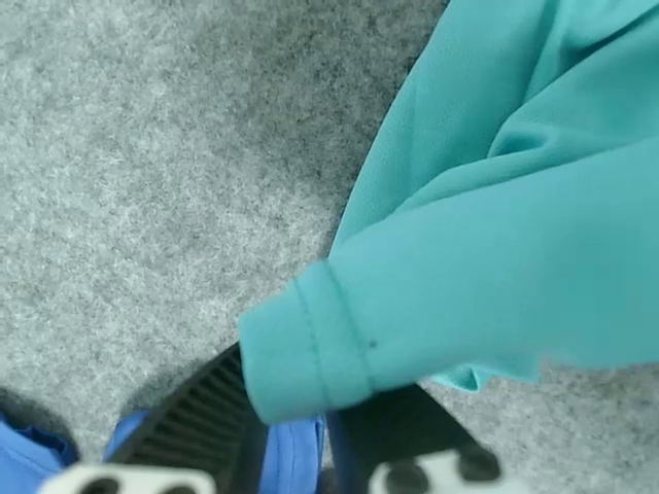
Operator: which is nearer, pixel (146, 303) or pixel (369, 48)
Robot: pixel (369, 48)
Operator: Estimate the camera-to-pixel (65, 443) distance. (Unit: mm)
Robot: 214
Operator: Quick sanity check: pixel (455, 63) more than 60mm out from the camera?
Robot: yes
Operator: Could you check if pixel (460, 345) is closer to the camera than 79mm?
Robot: no
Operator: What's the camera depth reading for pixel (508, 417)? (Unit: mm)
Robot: 186
